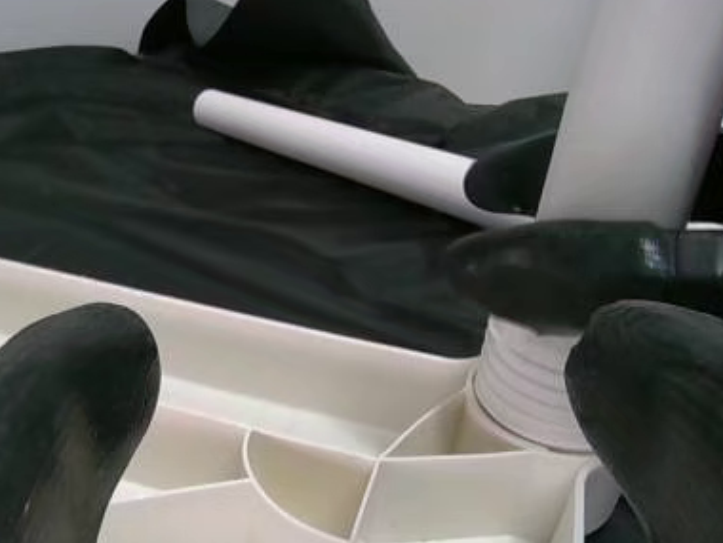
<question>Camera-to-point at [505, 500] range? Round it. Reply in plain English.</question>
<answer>Measured from the camera, the point at [505, 500] is 9 in away.</answer>
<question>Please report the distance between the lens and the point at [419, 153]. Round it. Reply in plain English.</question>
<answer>Relative to the camera, the point at [419, 153] sits at a depth of 17 in.</answer>
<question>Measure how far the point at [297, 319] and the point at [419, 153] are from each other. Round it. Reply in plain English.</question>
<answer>Between the point at [297, 319] and the point at [419, 153], the distance is 6 in.</answer>
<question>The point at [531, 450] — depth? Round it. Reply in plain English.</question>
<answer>In this image, the depth of the point at [531, 450] is roughly 9 in.</answer>
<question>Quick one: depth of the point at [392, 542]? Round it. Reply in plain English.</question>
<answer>From the viewpoint of this photo, the point at [392, 542] is 9 in away.</answer>
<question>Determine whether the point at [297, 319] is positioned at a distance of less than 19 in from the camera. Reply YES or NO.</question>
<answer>YES.</answer>
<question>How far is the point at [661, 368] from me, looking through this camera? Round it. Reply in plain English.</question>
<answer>Judging by eye, the point at [661, 368] is 3 in from the camera.</answer>
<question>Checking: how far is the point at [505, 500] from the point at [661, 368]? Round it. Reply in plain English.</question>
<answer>The distance of the point at [505, 500] from the point at [661, 368] is about 6 in.</answer>
